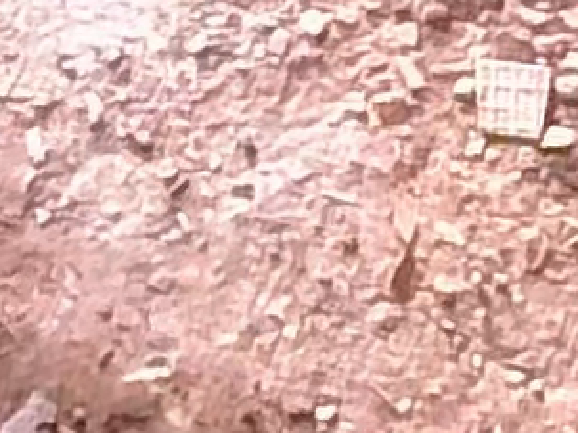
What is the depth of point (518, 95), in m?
1.70
